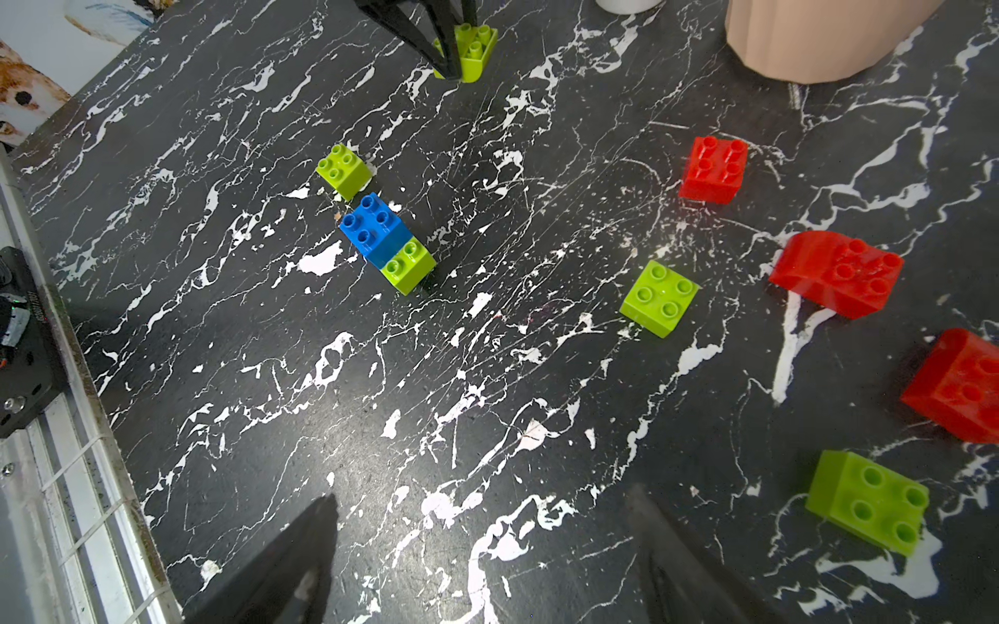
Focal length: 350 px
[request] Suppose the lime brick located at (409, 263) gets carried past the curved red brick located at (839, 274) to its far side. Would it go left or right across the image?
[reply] Right
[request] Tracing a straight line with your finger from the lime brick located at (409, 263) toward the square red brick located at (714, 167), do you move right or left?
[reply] Right
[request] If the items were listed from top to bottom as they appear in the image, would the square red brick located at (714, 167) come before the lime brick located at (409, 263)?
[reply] Yes
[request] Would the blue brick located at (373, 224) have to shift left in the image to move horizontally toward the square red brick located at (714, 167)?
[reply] No
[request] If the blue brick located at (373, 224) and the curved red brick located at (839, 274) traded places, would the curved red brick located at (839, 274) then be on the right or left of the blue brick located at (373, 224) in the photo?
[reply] Left
